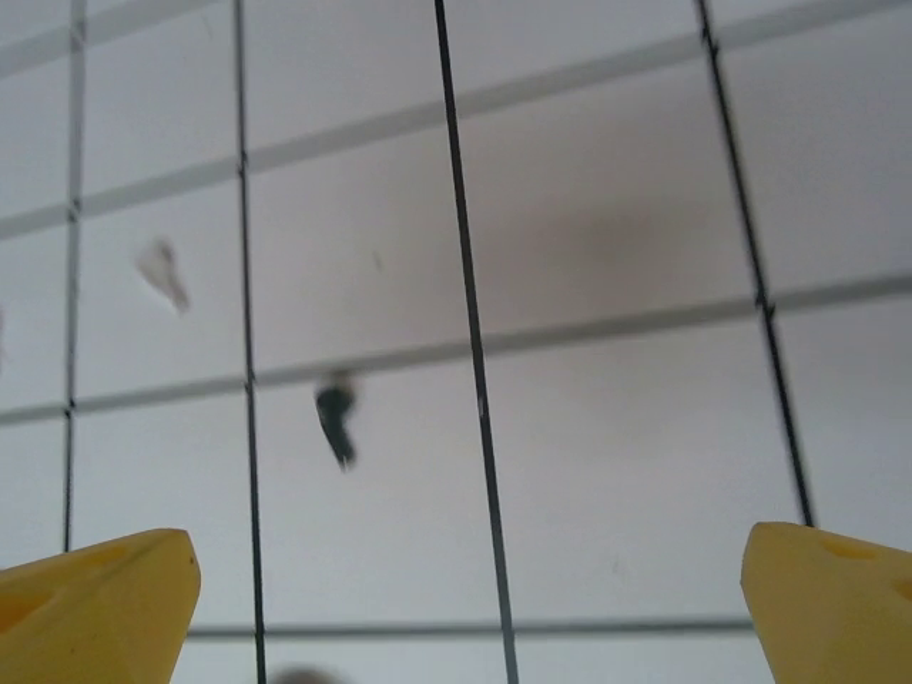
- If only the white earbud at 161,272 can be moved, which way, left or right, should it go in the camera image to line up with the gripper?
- Right
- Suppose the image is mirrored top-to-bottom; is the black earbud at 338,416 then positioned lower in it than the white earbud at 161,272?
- No
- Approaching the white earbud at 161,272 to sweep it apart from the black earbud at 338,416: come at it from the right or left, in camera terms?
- Right
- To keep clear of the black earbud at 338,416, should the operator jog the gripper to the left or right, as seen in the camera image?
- Right
